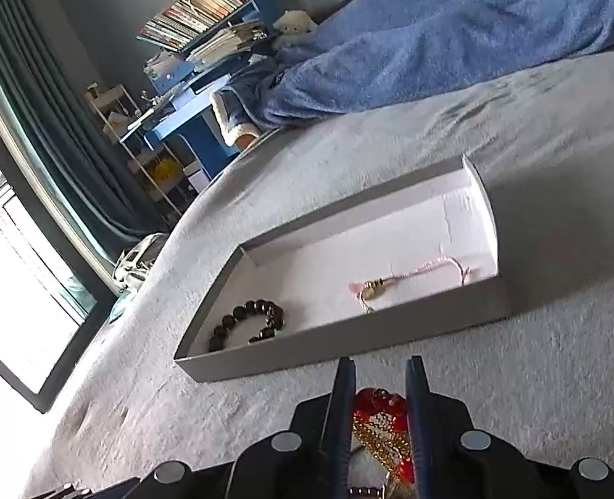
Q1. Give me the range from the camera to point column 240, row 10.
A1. 146 centimeters

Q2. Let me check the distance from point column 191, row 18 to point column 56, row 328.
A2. 173 centimeters

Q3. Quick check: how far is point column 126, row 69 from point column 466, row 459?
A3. 252 centimeters

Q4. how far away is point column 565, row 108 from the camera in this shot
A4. 40 centimeters

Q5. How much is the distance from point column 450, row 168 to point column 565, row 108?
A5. 24 centimeters

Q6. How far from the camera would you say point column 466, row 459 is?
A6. 6 centimeters

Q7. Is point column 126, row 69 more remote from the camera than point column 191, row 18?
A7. yes

